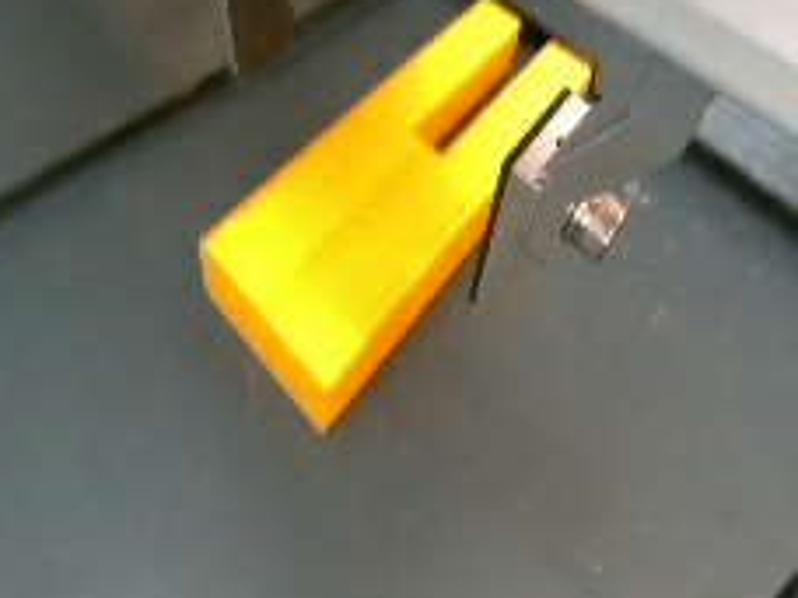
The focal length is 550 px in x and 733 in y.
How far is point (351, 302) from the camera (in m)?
0.15
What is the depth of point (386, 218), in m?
0.17
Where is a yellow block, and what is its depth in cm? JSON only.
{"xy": [334, 260], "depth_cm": 15.8}
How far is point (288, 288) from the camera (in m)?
0.15
